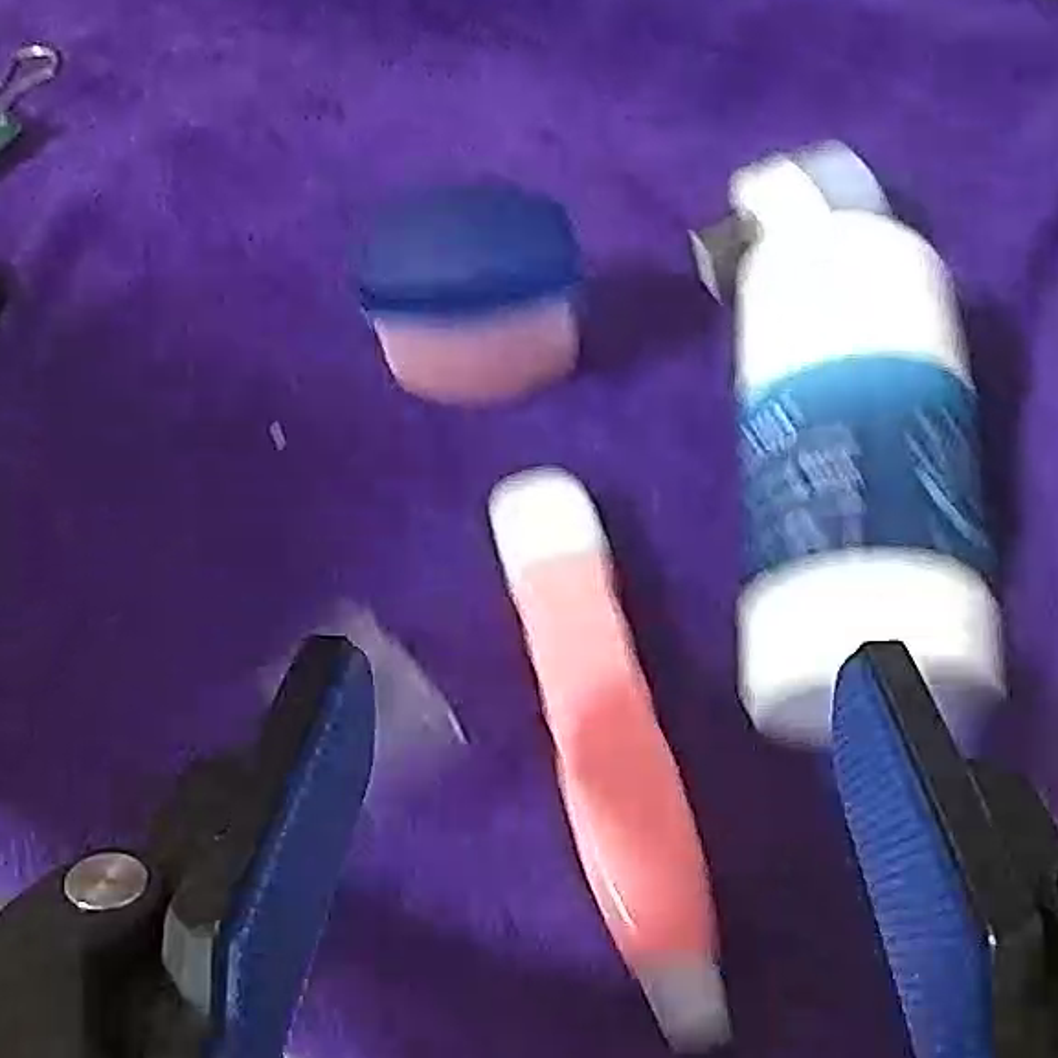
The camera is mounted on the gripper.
Please determine how far apart the white bottle at pixel column 851, row 349 and the purple towel at pixel column 54, row 590 are.
(A) 4 inches
(B) 2 inches
(C) 6 inches

C

Do you think the purple towel at pixel column 54, row 590 or the pink pen at pixel column 627, row 807 is closer to the camera?
(A) the pink pen
(B) the purple towel

A

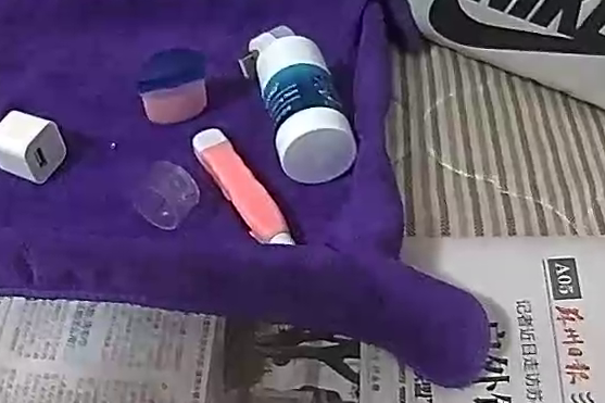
Please determine how far apart the white bottle at pixel column 315, row 137 and the pink pen at pixel column 212, row 147 are.
(A) 4 inches
(B) 9 inches
(C) 18 inches
(D) 2 inches

D

Do you think the white bottle at pixel column 315, row 137 or the purple towel at pixel column 61, row 53 is closer to the camera?
(A) the purple towel
(B) the white bottle

B

